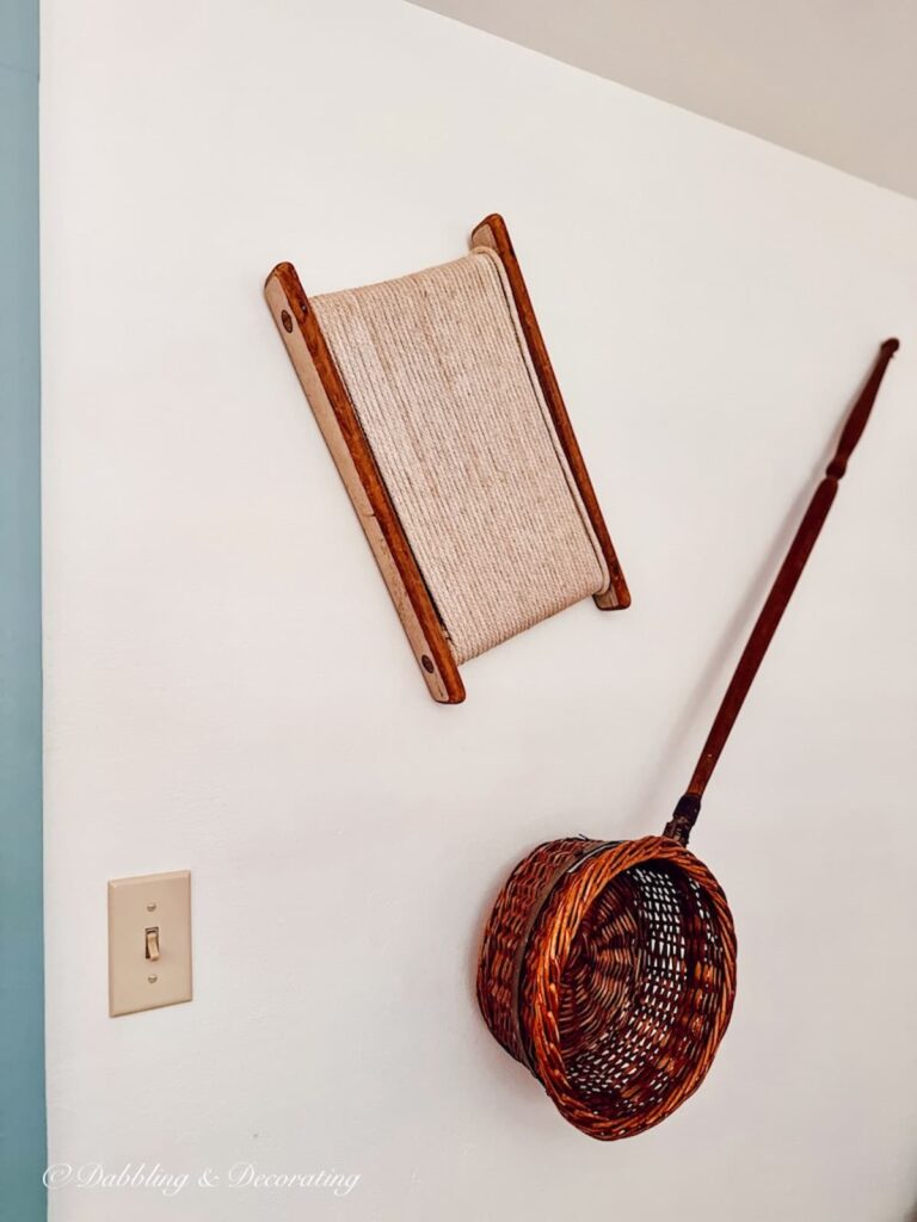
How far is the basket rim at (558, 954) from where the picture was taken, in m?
1.044
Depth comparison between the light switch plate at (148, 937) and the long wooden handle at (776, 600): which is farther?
long wooden handle
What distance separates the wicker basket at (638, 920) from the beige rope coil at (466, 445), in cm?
44.2
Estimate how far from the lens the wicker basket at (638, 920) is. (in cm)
118.9
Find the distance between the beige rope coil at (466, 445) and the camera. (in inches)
44.3
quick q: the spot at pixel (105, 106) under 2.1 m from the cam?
Yes
